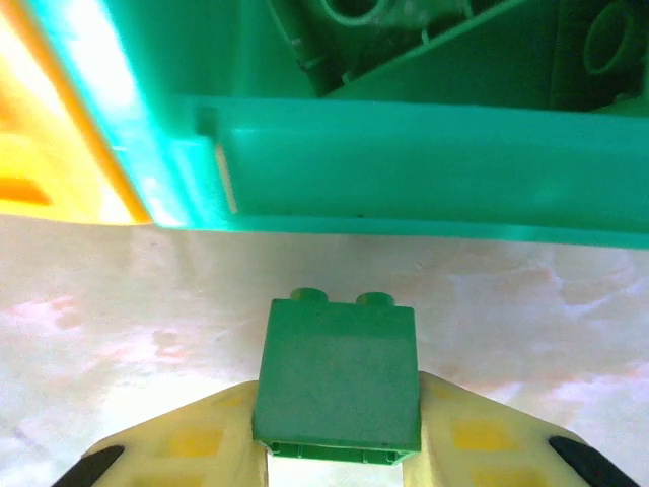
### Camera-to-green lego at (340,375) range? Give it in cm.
8.0 centimetres

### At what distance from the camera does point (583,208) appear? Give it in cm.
6.8 centimetres

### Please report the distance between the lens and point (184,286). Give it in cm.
10.9 centimetres

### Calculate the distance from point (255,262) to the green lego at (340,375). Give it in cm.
4.2 centimetres

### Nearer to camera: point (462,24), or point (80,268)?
point (462,24)

